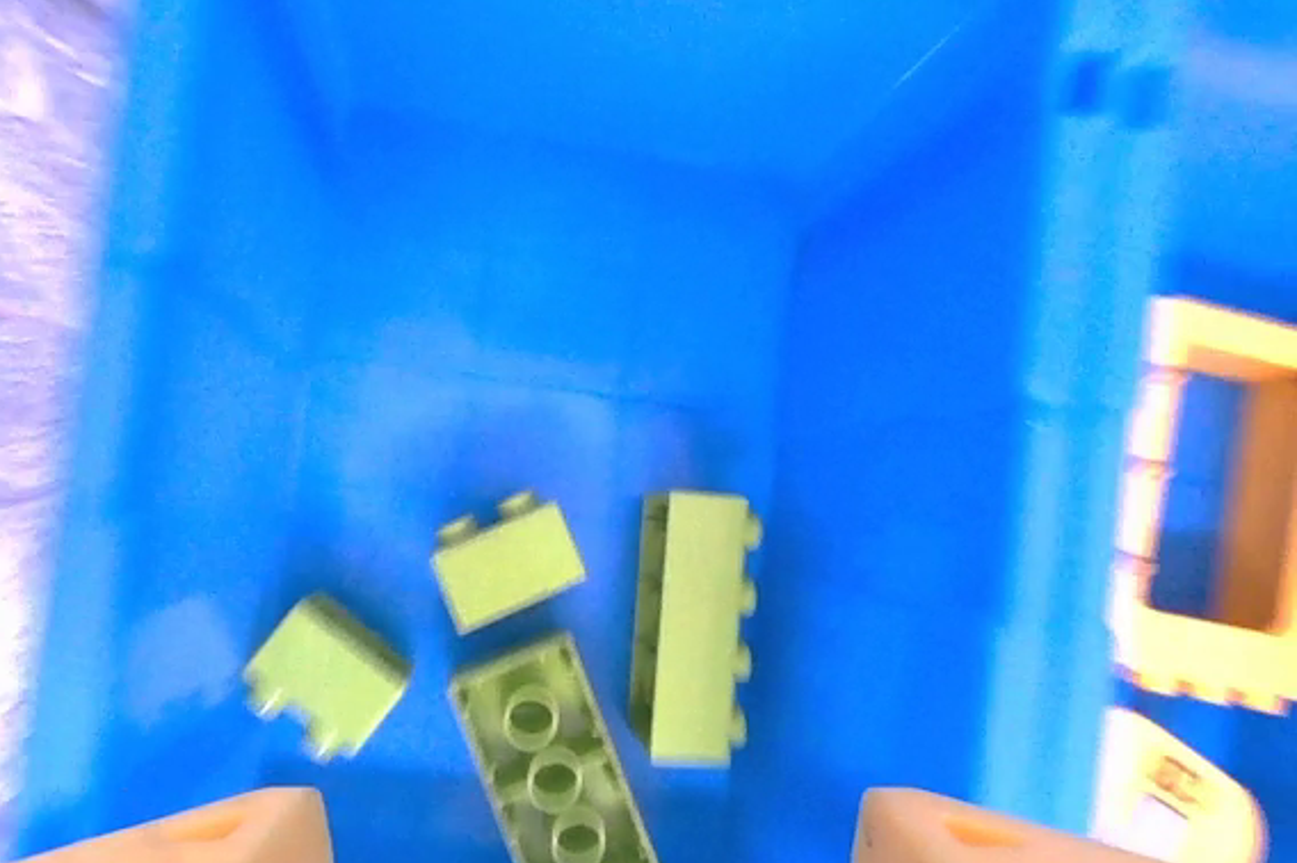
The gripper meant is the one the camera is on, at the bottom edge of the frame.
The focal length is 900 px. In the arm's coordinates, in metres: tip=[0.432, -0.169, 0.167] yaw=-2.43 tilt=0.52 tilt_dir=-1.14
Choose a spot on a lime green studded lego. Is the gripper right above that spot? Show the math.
Lime green studded lego: pixel (528, 711)
Where the gripper would land: (512, 673)
Gap right in the picture ≈ 0.005 m
Gap up in the picture ≈ -0.010 m
Picture right, in the arm's axes = (cos(yaw), sin(yaw)) = (cos(-2.43), sin(-2.43)) = (-0.757, -0.653)
Picture up, in the arm's axes = (-sin(yaw), cos(yaw)) = (0.653, -0.757)
Move = gap right * picture right + gap up * picture up = 0.005 * (-0.757, -0.653) + (-0.010) * (0.653, -0.757) = (-0.010, 0.004) m
Goal = tip + move = (0.432, -0.169) + (-0.010, 0.004) = (0.422, -0.165) m
Distance to move = sqrt((-0.010)^2 + 0.004^2) = 0.011 m
Lined up (within 0.02 m)? 0.011 < 0.02, so yes
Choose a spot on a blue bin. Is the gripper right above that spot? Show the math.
Blue bin: pixel (798, 231)
Where the gripper would land: (512, 673)
Gap right in the picture ≈ 0.079 m
Gap up in the picture ≈ 0.116 m
Picture right, in the arm's axes = (cos(yaw), sin(yaw)) = (cos(-2.43), sin(-2.43)) = (-0.757, -0.653)
Picture up, in the arm's axes = (-sin(yaw), cos(yaw)) = (0.653, -0.757)
Move = gap right * picture right + gap up * picture up = 0.079 * (-0.757, -0.653) + 0.116 * (0.653, -0.757) = (0.016, -0.139) m
Goal = tip + move = (0.432, -0.169) + (0.016, -0.139) = (0.448, -0.308) m
Distance to move = sqrt(0.016^2 + (-0.139)^2) = 0.140 m
Lined up (within 0.02 m)? 0.140 >= 0.02, so no
